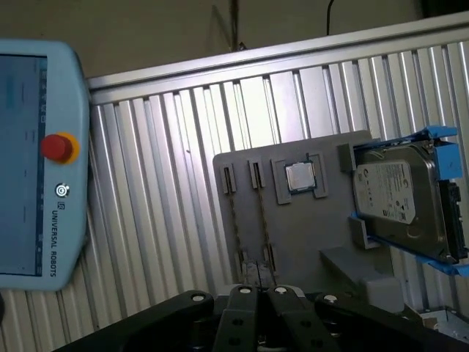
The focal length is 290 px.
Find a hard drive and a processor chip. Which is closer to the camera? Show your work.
Hard drive: at (407, 196), depth ≈ 25.9 cm
Processor chip: at (300, 172), depth ≈ 36.0 cm
Comparison: 25.9 < 36.0
Closer: hard drive
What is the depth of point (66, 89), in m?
0.332
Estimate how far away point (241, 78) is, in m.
0.377
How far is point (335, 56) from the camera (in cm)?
37.6
